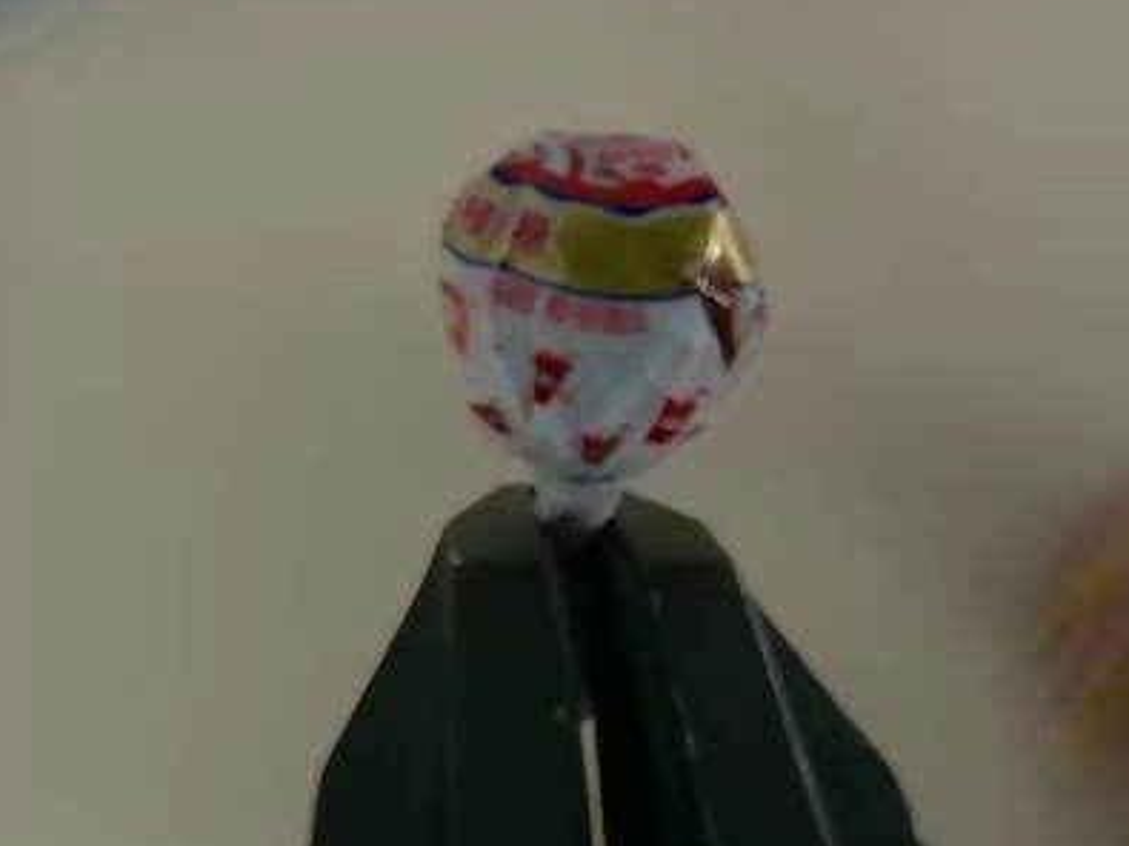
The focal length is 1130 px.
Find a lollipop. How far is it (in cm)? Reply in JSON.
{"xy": [595, 324], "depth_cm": 8.3}
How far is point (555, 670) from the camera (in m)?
0.069
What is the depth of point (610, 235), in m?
0.085
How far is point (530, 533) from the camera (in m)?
0.084
